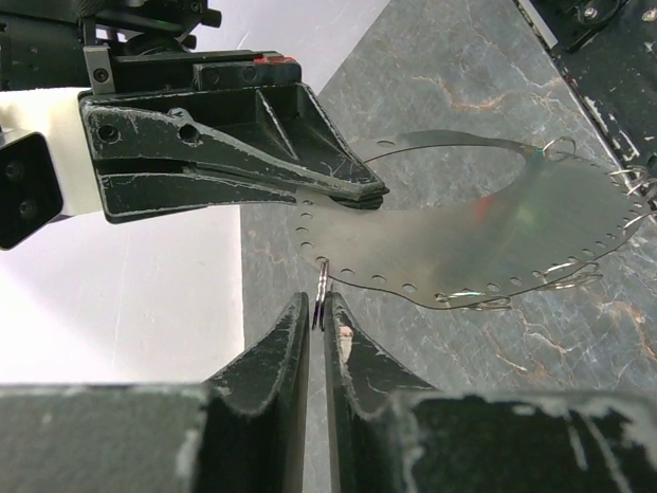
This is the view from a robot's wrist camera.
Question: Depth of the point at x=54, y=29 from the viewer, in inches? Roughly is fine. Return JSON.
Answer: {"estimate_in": 9}

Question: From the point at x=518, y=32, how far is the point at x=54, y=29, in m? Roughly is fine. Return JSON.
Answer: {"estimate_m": 0.47}

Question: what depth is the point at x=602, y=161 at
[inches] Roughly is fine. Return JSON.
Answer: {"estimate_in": 16}

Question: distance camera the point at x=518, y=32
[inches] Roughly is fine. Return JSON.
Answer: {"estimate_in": 20}

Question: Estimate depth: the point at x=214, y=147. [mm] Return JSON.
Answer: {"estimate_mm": 186}

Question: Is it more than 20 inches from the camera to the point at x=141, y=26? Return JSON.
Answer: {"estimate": false}

